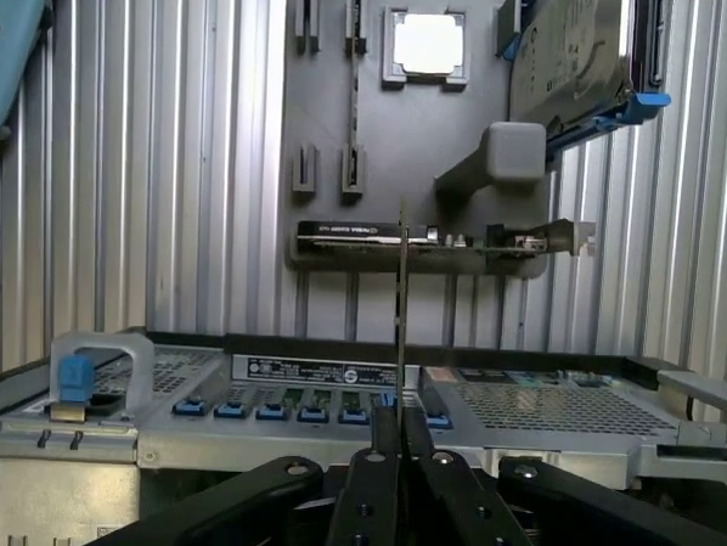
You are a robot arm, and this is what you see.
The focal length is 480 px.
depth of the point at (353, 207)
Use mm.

It's 370 mm away.

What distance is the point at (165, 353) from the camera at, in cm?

34.7 cm, roughly.

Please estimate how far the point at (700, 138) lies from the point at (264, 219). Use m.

Best guess: 0.358 m.

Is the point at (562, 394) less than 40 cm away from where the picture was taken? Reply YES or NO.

YES

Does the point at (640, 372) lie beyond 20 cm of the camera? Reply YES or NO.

YES

